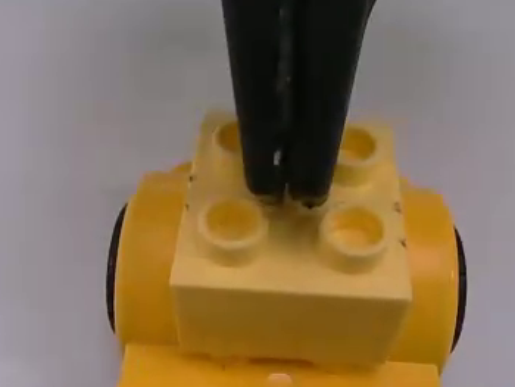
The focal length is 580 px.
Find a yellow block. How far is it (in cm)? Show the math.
Position in the image: (292, 283)
Edges: (179, 231), (405, 249)
Span in the image = sqrt((405 - 179)^2 + (249 - 231)^2) = 227 px
Real span: about 3.3 cm
Distance from the camera = focal length * real span / span in the image = 580 * 3.3 / 227 = 8.4 cm
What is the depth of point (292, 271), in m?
0.080
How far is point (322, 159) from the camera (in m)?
0.074
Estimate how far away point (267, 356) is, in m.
0.089
